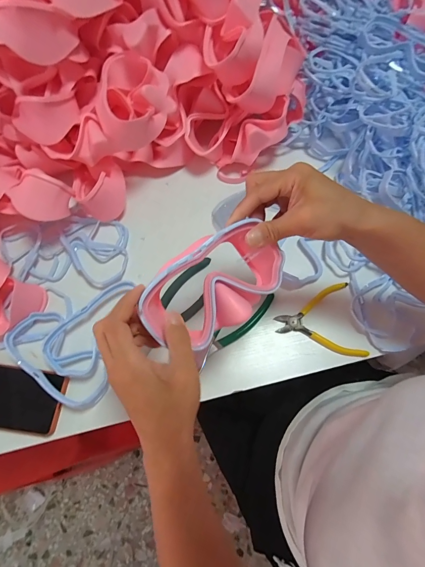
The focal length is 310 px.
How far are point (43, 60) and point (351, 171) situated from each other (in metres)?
0.47

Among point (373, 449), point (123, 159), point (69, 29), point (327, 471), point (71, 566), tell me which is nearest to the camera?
point (373, 449)

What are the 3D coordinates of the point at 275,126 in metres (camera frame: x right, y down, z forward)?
(0.097, -0.244, 0.476)

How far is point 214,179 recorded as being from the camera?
0.53 meters

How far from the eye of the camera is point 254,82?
0.43m

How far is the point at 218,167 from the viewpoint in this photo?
0.54 meters

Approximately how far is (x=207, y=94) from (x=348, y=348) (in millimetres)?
434

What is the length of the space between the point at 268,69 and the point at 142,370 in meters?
0.44

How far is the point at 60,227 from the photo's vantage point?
48.5 centimetres

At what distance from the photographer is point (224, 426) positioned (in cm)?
58.5

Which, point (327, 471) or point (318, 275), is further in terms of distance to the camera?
point (318, 275)

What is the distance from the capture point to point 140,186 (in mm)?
520

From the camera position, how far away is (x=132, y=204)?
1.653ft

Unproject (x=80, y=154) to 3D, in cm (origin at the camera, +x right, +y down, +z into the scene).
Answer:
(-19.6, -19.2, 45.6)

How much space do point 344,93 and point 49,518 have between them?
56.66 inches

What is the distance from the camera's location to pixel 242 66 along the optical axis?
41.6 cm

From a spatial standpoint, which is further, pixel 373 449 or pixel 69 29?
pixel 69 29

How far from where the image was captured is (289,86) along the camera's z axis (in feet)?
1.50

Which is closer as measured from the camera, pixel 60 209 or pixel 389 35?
pixel 60 209

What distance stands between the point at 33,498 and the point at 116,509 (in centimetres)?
27.6

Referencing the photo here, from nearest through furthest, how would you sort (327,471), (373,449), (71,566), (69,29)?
1. (373,449)
2. (327,471)
3. (69,29)
4. (71,566)

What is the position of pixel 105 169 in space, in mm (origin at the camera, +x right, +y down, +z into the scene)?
(-170, -180, 485)

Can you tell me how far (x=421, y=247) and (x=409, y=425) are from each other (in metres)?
0.16
